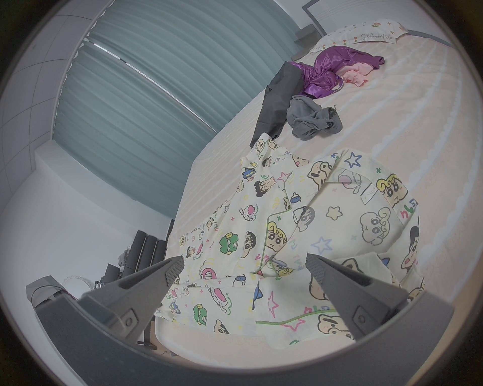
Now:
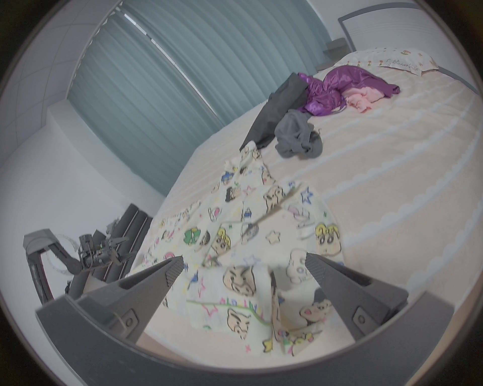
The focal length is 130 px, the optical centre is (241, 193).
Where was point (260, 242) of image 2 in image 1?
[322, 222]
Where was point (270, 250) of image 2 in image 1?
[337, 226]
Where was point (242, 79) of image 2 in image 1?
[224, 84]
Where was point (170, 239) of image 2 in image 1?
[200, 254]
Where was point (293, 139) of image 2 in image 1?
[312, 118]
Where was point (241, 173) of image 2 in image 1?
[264, 165]
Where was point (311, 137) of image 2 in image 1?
[329, 113]
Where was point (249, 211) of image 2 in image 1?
[296, 195]
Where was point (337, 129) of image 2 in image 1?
[345, 103]
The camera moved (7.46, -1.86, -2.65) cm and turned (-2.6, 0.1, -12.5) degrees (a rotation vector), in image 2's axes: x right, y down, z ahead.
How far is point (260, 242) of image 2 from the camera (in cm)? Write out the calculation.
Match in image 1: (322, 222)
Lens distortion: too large to triangulate
Estimated depth ≈ 19.3 cm
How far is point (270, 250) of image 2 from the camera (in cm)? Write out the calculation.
Match in image 1: (337, 226)
Lens distortion: too large to triangulate
Estimated depth ≈ 17.7 cm
